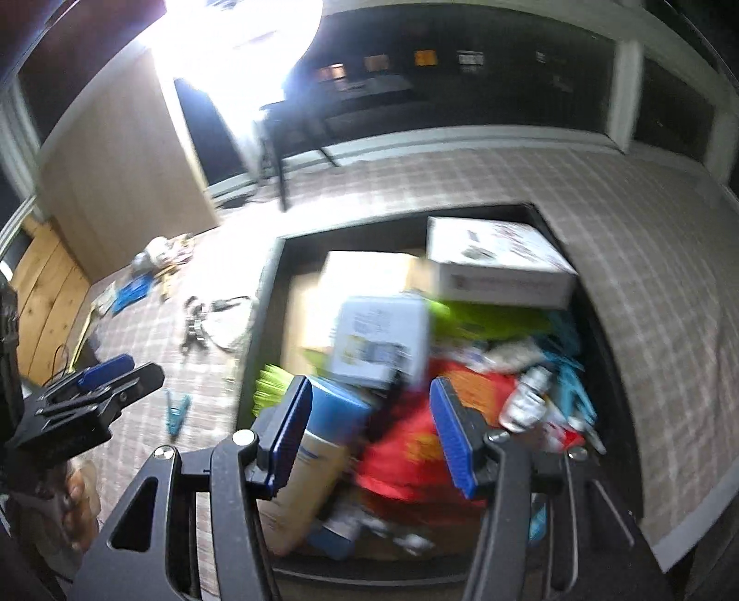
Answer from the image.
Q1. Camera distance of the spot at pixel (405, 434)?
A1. 157 millimeters

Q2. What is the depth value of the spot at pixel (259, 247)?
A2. 401 millimeters

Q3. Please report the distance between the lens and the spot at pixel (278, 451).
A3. 72 millimeters

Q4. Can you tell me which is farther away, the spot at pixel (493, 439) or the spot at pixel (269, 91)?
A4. the spot at pixel (269, 91)

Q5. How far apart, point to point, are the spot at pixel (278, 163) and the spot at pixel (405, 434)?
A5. 428 millimeters

